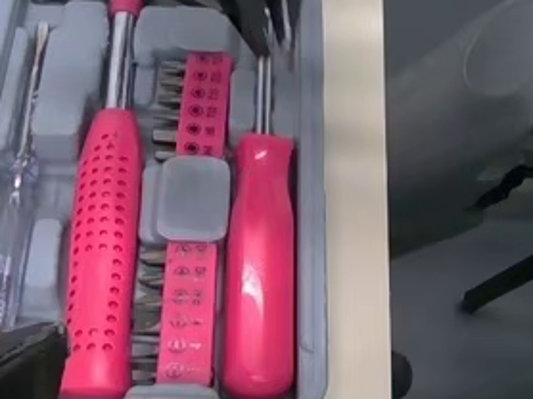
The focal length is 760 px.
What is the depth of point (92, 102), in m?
0.27
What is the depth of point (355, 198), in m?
0.27
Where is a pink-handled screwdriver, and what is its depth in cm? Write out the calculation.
Position in the image: (257, 348)
Opposite edges: (231, 229), (294, 229)
Apparent span = 294 - 231 = 63 px
Actual span ≈ 2.0 cm
Depth = focal length · actual span / apparent span = 760 · 2.0 / 63 = 24.1 cm
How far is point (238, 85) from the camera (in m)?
0.27
